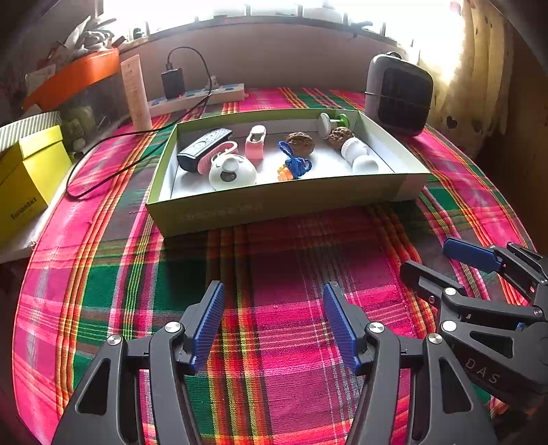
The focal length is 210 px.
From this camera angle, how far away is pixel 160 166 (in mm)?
151

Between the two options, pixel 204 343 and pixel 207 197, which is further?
pixel 207 197

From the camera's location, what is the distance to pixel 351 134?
0.684 feet

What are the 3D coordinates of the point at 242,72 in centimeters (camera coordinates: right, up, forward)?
(-8.4, 42.8, 43.9)

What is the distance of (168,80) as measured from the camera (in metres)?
0.313

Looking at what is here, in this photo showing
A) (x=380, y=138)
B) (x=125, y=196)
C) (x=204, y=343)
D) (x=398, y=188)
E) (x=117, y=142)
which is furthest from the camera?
(x=117, y=142)

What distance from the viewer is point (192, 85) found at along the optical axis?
1.431ft

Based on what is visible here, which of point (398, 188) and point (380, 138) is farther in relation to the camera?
point (380, 138)

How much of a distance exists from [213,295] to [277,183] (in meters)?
0.078

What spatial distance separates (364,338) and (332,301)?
0.029m

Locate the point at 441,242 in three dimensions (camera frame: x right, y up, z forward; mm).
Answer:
(152, -9, 147)

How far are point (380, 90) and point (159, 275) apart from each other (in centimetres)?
35.2

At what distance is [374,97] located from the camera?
0.245 m

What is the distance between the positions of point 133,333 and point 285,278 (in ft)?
0.351

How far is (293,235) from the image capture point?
0.495 ft

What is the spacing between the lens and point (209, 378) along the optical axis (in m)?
0.091

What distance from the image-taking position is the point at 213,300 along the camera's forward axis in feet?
0.311

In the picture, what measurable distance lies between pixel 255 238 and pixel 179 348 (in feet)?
0.312

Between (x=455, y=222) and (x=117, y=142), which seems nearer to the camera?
(x=455, y=222)

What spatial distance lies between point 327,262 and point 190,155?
15.3cm

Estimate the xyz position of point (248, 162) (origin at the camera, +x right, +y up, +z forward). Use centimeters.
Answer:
(-2.2, 6.0, 17.4)

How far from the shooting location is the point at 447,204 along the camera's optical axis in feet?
0.588

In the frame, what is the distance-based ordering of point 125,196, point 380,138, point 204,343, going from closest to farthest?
1. point 204,343
2. point 125,196
3. point 380,138
